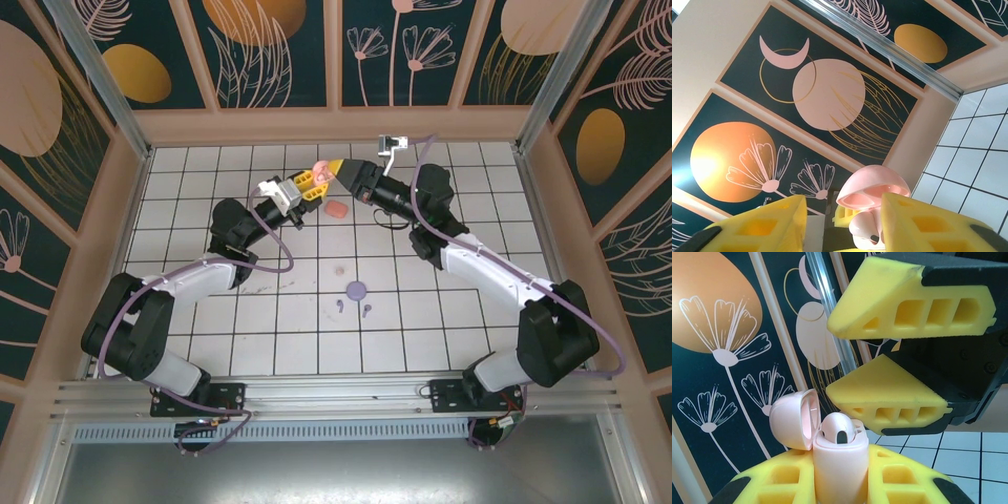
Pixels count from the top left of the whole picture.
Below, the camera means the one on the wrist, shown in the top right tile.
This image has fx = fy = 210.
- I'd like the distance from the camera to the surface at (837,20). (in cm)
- 71.4 cm.
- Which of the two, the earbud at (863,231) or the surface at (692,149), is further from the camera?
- The surface at (692,149), by depth.
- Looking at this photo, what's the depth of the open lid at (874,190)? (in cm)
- 10.9 cm from the camera.
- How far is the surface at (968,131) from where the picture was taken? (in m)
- 0.586 m, roughly.
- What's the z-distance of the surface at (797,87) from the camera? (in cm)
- The surface at (797,87) sits about 70.1 cm away.
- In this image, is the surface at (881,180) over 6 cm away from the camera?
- Yes.
